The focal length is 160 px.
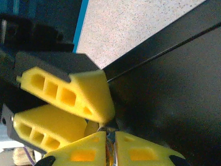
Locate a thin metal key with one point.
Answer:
[111, 153]

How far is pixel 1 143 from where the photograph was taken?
397 mm

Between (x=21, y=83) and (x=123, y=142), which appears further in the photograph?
(x=21, y=83)

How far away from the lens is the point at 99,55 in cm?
51.0

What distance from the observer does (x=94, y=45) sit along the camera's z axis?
1.770ft

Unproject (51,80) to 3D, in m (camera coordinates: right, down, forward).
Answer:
(-0.037, -0.002, 0.098)

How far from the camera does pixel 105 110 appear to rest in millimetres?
104

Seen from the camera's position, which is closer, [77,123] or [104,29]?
[77,123]

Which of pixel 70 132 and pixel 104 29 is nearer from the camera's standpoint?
pixel 70 132

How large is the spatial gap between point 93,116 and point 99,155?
37 mm

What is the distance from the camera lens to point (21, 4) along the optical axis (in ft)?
1.89

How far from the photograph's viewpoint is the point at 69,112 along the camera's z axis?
0.456ft

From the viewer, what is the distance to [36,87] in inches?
4.10

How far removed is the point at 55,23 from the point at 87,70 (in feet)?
2.13

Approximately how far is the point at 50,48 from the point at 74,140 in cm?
8.1

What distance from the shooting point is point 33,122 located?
0.11 m

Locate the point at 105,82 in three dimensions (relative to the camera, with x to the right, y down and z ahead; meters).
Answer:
(-0.004, 0.000, 0.115)
